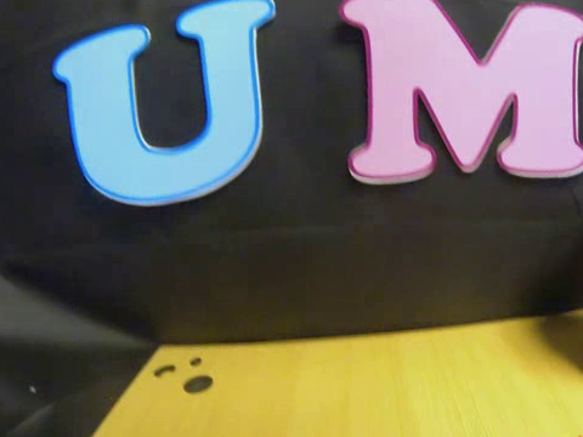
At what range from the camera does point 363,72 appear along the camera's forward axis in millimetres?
461

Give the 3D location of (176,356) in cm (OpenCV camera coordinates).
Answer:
(-24.0, 29.5, 70.6)

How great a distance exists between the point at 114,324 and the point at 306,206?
0.42 m

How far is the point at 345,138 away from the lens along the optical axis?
1.621 feet

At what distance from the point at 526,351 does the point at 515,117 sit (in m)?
0.43

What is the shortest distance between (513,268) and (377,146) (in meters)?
0.31

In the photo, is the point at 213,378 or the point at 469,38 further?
the point at 213,378

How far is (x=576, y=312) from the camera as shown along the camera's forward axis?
610mm

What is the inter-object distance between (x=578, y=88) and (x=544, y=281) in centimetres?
36.7

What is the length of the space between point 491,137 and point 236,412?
1.895 ft

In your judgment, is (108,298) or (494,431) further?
(108,298)

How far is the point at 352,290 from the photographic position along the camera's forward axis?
57.7 centimetres

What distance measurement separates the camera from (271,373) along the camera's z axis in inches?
23.88

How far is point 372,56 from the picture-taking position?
0.45 m

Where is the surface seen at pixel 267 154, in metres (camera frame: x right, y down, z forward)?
(-0.034, -0.096, 0.510)

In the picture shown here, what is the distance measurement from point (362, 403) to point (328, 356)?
0.15 meters

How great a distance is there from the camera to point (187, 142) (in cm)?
49.9

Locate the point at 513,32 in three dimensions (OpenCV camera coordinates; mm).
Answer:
(275, -309, 415)

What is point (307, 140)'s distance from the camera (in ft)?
1.64

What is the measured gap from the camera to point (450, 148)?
0.48 m

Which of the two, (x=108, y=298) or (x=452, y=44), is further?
(x=108, y=298)
